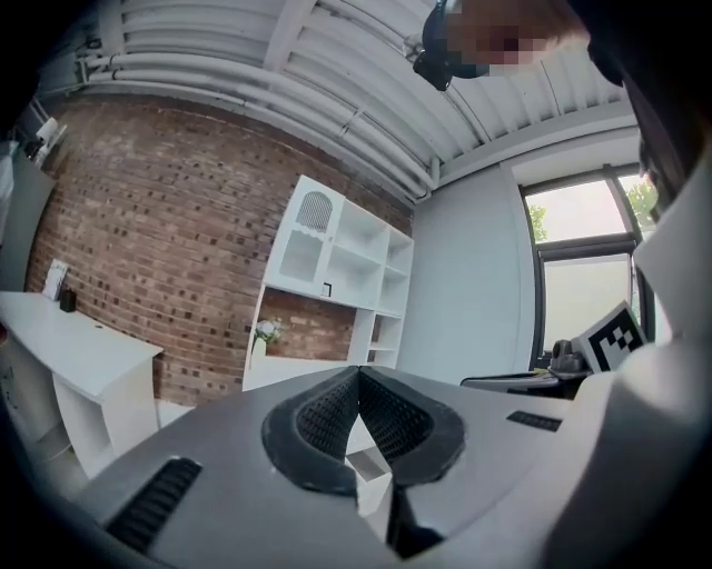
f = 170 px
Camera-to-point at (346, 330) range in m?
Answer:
1.31
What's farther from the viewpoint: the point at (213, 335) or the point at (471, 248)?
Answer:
point at (471, 248)
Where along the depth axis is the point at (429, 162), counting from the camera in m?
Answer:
1.56
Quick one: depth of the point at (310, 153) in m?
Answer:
1.21
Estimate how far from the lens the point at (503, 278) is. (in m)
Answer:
0.99
